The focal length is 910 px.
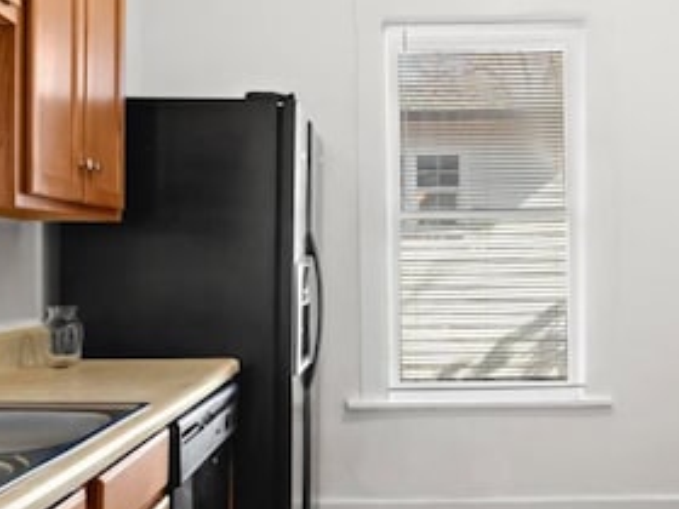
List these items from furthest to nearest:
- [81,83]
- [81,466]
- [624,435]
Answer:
1. [624,435]
2. [81,83]
3. [81,466]

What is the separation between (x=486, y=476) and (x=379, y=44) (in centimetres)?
197

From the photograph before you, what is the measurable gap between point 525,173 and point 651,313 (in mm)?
846

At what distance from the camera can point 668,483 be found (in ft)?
12.9

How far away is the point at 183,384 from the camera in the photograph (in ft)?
8.11

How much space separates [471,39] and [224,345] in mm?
1876

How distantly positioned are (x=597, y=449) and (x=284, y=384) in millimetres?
1706

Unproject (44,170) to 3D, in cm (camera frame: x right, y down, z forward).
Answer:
(-72, -21, 234)

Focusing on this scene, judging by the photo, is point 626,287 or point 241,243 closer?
point 241,243

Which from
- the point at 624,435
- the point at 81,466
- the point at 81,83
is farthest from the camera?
the point at 624,435

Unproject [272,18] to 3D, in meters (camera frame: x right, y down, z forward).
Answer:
(-0.28, -1.04, 4.05)

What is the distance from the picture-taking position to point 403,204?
4.07 metres

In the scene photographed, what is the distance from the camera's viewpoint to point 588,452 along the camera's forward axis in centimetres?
396

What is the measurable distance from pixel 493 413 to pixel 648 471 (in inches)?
29.4

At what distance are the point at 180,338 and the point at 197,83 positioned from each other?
145 cm

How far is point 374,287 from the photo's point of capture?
4.02 m

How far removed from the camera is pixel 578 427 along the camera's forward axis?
13.0 ft

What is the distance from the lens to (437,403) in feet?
13.1

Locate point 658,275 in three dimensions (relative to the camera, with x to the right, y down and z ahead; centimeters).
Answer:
(143, 9, 393)

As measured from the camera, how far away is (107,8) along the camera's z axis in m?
2.85

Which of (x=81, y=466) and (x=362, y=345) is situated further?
(x=362, y=345)

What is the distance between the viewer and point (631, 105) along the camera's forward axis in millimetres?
3937
